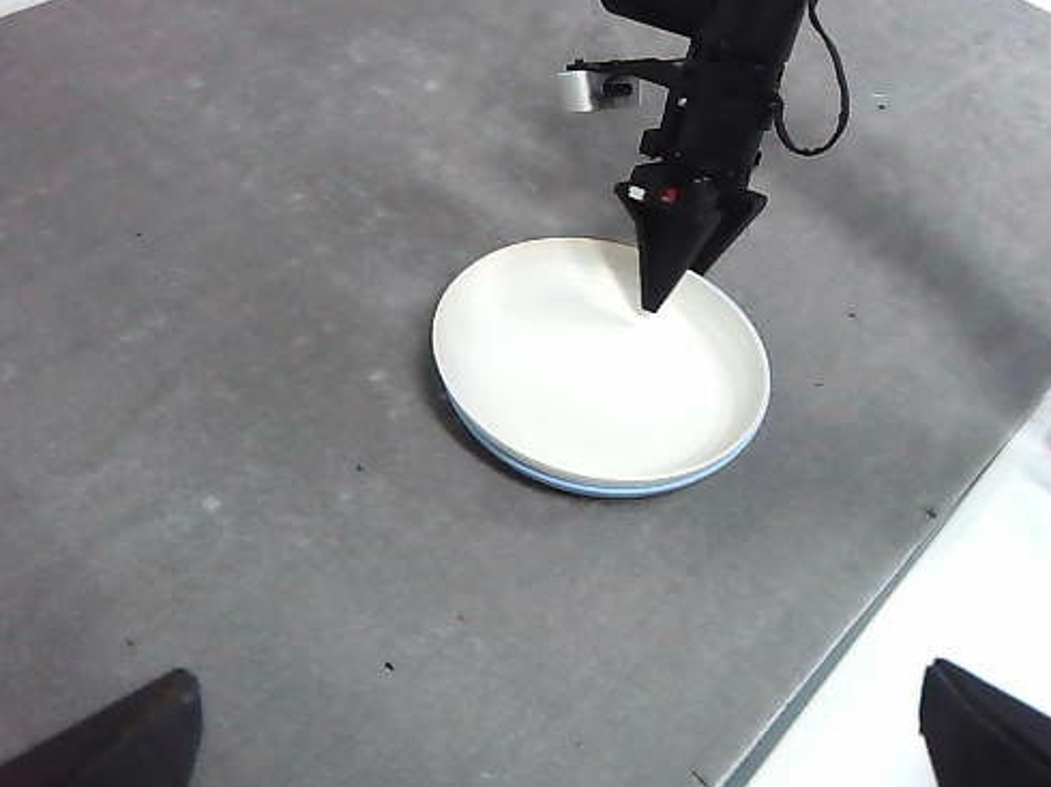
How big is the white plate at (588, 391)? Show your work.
Real size ≈ 20.2 cm
Edges: (433, 343), (769, 388)
Apparent size = √((769 - 433)² + (388 - 343)²) = 339 px
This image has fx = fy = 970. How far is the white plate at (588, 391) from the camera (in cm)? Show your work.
Depth = focal length × real size / apparent size = 970 × 20.2 / 339 = 57.8 cm
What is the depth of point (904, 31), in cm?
90.0
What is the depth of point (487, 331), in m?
0.599
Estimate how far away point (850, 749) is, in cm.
47.8
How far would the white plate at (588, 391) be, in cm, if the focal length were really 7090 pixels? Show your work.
Depth = focal length × real size / apparent size = 7090 × 20.2 / 339 = 422.5 cm
